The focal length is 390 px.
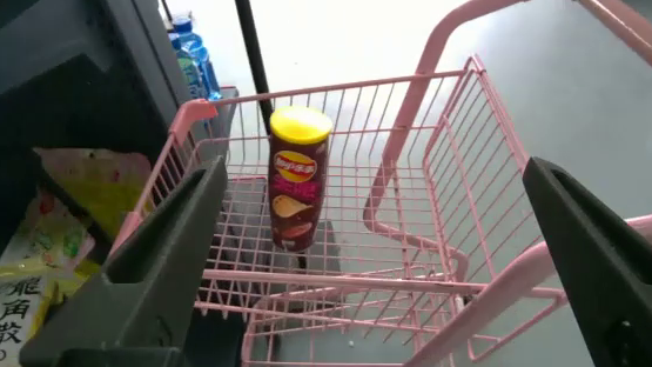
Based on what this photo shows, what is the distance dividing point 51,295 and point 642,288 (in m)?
0.627

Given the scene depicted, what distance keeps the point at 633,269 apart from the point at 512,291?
0.204 metres

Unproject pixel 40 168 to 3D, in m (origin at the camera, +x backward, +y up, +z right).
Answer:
(-0.530, 0.020, -0.380)

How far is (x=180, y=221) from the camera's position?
0.307 ft

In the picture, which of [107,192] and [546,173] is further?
[107,192]

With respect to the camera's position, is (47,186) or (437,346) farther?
(47,186)

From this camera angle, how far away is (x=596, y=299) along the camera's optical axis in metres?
0.082

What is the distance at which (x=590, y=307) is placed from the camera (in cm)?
8.5

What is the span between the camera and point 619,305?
7.4cm

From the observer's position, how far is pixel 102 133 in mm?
565

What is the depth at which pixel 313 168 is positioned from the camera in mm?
402

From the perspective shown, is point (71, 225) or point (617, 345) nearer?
point (617, 345)

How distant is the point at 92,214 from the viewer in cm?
55.9

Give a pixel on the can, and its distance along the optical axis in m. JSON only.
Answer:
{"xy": [297, 178], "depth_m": 0.409}

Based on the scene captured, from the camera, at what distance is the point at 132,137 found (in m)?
0.573

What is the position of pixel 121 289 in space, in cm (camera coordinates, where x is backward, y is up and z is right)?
(-7.5, -2.0, -3.9)

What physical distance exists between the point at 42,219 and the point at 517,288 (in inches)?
20.13

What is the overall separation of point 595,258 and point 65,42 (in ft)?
1.520
